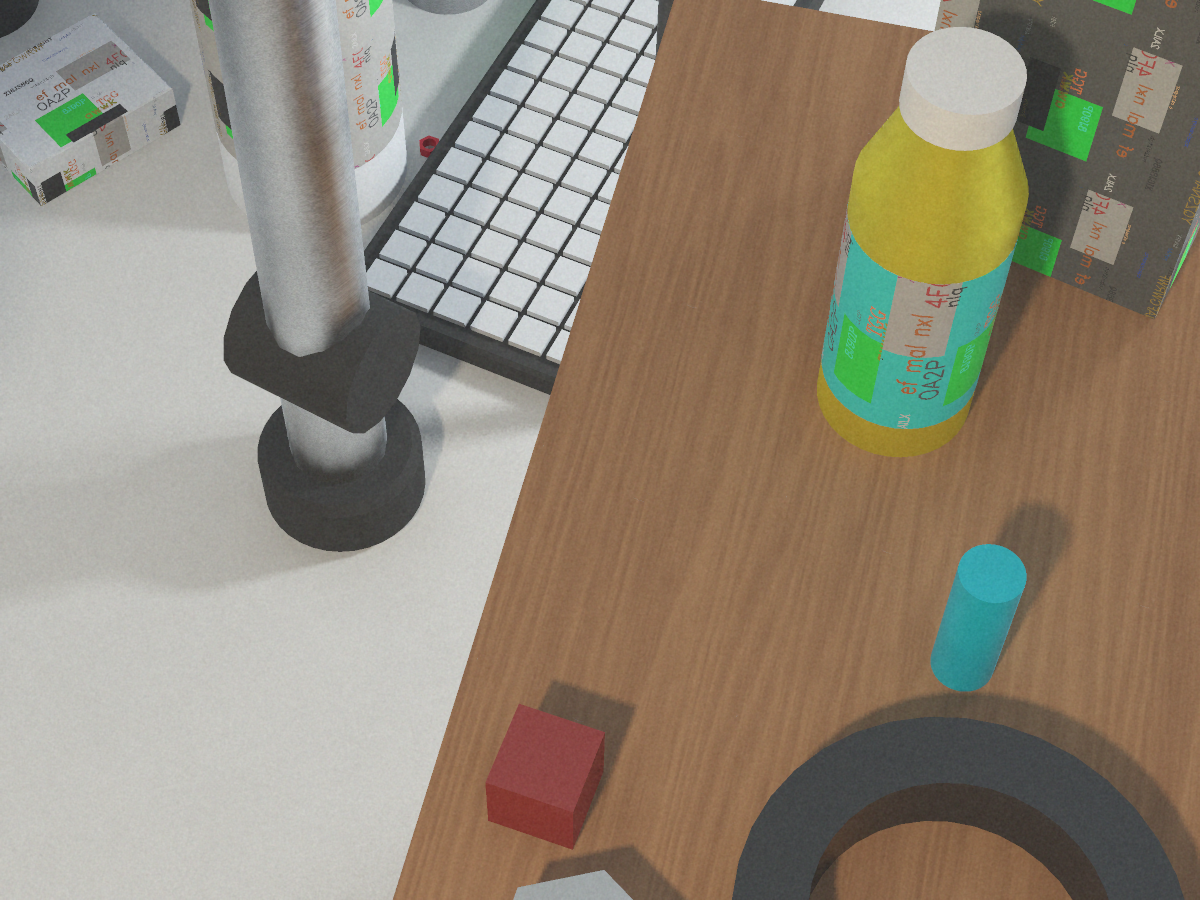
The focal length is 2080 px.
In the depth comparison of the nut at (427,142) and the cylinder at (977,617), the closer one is the cylinder.
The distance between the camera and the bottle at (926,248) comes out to 54 cm.
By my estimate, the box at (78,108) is 100 cm from the camera.
